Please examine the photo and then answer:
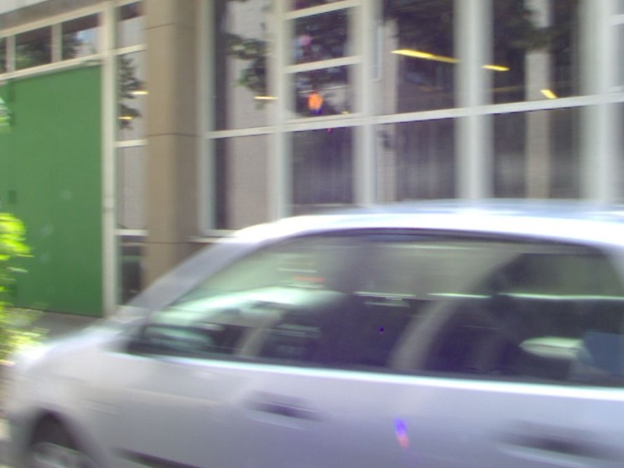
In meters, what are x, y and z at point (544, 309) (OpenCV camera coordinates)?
(1.03, 0.32, 2.87)

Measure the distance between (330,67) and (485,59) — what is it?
5.84ft

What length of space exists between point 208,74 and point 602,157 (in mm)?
4772

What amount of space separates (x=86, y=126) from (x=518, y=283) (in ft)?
26.8

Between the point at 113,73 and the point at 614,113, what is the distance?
657 centimetres

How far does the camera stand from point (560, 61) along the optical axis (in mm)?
5933

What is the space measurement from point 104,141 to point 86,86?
0.87 meters

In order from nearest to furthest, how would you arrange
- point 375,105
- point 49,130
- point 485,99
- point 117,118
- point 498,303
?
point 498,303 < point 485,99 < point 375,105 < point 117,118 < point 49,130

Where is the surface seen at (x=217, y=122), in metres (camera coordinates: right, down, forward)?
(-1.18, -1.36, 8.44)

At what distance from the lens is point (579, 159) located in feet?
18.9

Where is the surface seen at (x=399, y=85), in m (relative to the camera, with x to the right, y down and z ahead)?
(3.27, -5.26, 24.25)

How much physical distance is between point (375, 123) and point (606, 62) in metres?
2.31

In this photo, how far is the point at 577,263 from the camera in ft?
5.92

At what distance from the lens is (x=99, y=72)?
9430 millimetres

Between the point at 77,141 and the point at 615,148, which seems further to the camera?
the point at 77,141

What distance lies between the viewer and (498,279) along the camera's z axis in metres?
2.56

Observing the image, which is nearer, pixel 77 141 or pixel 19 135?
pixel 77 141

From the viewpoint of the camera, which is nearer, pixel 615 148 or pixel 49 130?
pixel 615 148

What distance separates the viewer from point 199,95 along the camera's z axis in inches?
322

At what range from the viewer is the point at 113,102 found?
923 cm

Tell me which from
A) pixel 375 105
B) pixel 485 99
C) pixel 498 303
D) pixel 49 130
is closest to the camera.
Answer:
pixel 498 303

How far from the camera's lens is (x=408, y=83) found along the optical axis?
78.3ft

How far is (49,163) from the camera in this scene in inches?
398
